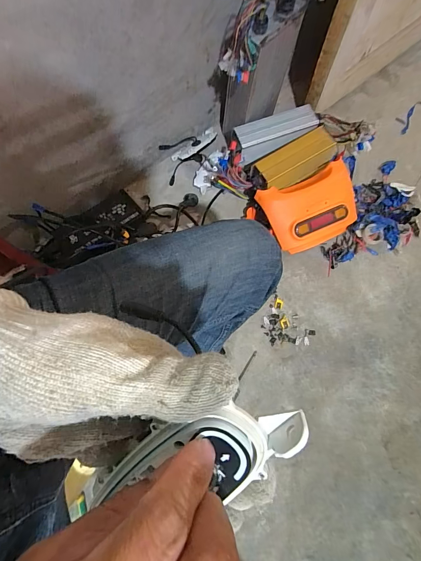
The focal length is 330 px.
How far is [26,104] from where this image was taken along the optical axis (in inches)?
22.68

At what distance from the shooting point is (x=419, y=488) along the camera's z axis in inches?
27.85

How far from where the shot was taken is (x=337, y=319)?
833 millimetres

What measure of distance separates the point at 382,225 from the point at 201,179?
20.67 inches

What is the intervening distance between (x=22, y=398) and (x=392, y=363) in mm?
851

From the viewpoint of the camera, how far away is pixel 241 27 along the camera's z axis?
663mm

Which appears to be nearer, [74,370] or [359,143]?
[74,370]

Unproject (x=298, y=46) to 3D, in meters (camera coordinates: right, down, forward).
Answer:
(0.279, -0.745, 1.037)

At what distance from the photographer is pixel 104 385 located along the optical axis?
0.468ft

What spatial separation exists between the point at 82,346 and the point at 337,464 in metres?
0.782

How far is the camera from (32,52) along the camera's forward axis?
0.526 metres

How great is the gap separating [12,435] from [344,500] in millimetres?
782

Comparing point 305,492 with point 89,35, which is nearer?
point 89,35

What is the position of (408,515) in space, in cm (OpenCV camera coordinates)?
(42.0, 50.0, 69.5)

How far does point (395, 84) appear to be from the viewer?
42.47 inches

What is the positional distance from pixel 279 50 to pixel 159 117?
0.331m

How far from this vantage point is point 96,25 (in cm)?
58.3

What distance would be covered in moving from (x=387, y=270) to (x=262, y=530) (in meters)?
0.696

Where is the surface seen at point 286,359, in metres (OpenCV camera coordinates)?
(0.186, 0.194, 0.805)

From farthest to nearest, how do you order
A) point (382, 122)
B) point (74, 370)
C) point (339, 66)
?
point (382, 122) > point (339, 66) > point (74, 370)

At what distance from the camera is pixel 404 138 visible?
101.6 cm

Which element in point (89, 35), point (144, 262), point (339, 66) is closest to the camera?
point (144, 262)

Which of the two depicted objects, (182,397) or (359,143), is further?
(359,143)
